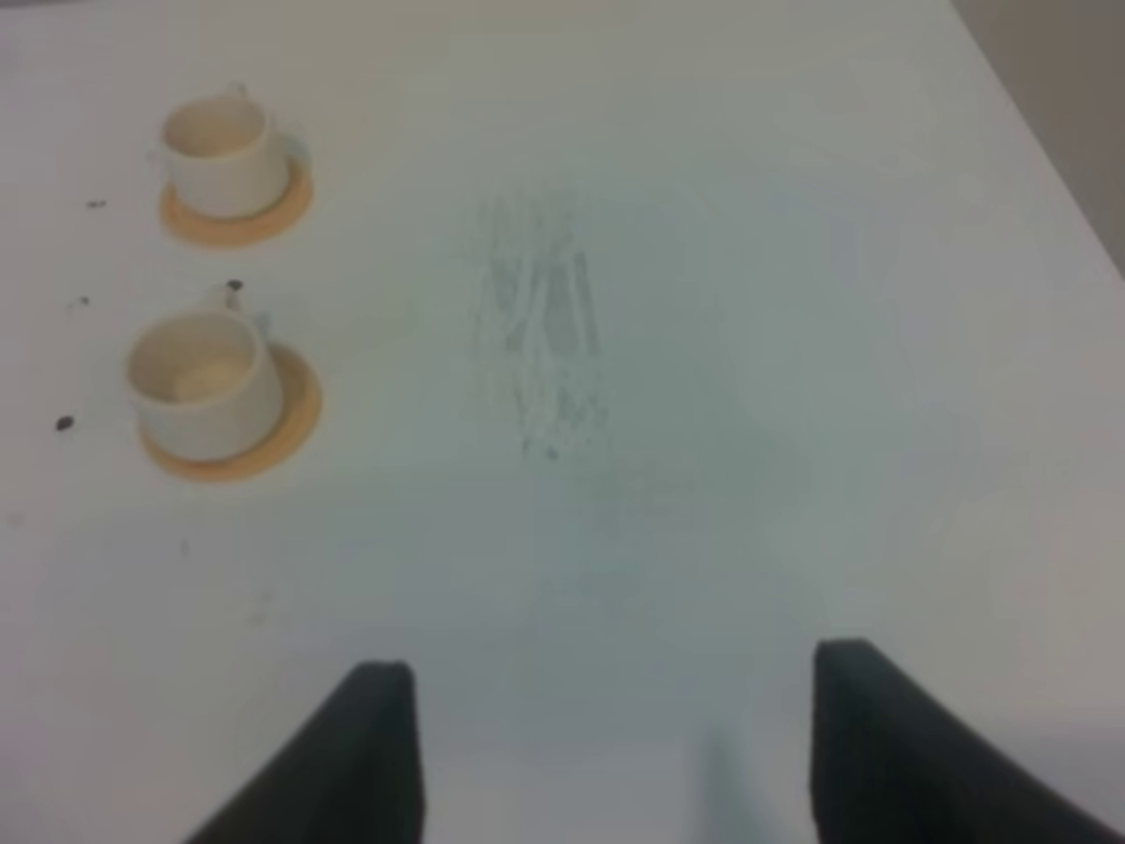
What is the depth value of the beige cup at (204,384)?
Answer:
46.0 centimeters
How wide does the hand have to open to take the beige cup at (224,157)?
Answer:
5.4 centimeters
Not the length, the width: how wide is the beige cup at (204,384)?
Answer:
5.6 centimeters
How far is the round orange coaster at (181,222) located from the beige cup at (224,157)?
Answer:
5.2 centimeters
